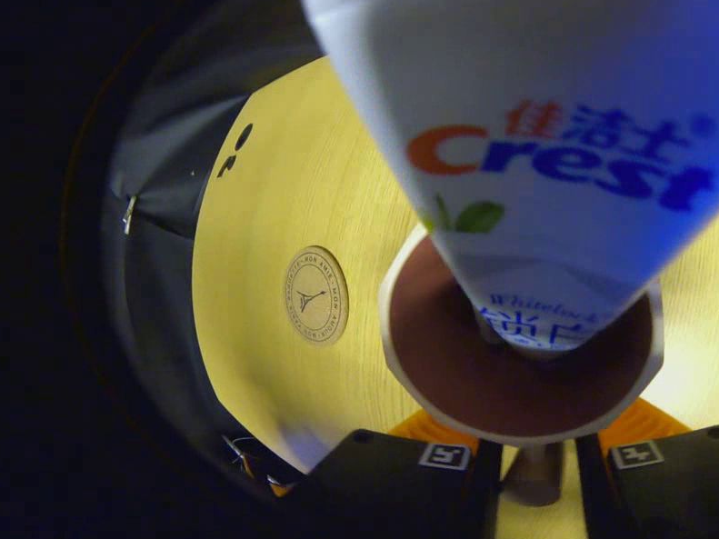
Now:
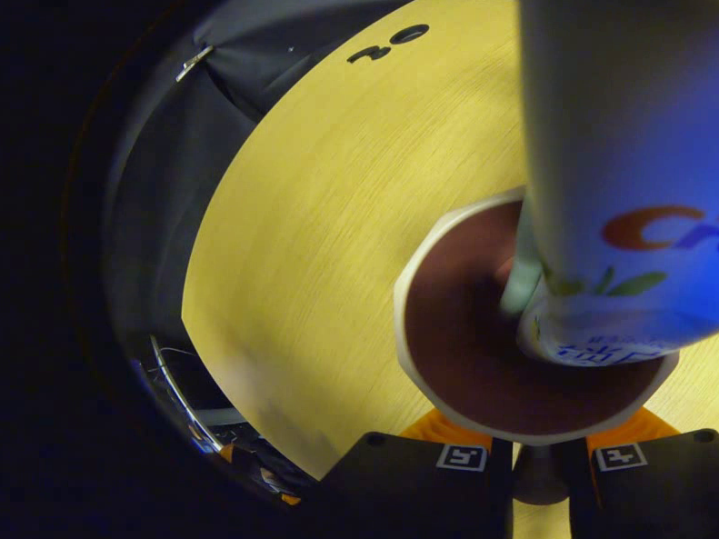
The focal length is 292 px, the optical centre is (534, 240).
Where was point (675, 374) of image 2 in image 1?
hidden
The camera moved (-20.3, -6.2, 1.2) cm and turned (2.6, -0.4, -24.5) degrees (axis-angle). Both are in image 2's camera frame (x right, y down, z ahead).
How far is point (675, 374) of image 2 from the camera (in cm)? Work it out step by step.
In image 1: hidden, so can't triangulate
Estimated depth ~ 16.0 cm
